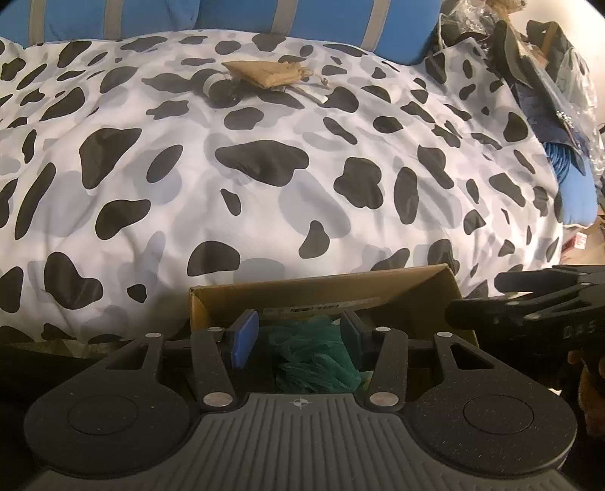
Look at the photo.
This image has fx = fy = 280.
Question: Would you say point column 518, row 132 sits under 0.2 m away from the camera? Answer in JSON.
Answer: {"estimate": false}

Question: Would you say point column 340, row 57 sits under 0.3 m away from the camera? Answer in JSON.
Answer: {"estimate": false}

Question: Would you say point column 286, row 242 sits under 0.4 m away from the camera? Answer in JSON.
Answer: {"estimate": true}

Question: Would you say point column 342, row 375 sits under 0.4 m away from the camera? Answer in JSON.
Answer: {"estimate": true}

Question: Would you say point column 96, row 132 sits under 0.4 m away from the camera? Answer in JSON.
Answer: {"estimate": true}

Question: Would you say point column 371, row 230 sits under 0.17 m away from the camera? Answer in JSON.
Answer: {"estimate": false}

